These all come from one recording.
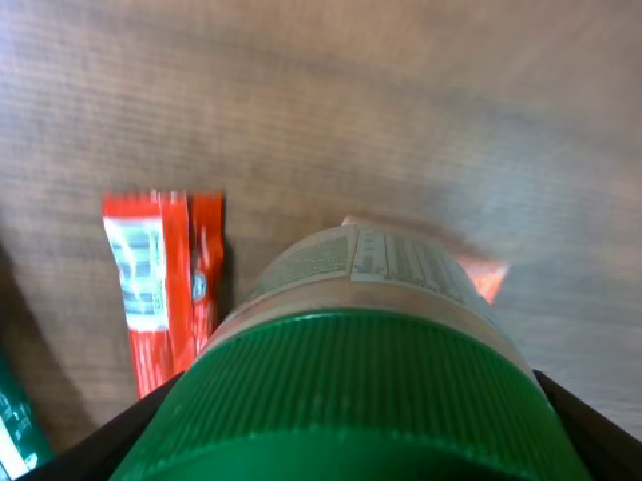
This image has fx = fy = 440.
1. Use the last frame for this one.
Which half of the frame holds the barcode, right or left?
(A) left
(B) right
(A) left
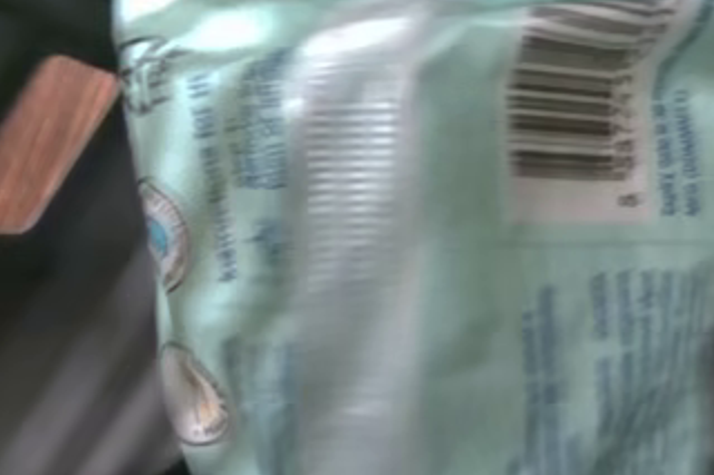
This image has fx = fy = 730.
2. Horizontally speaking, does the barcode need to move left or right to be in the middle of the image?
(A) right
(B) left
(B) left
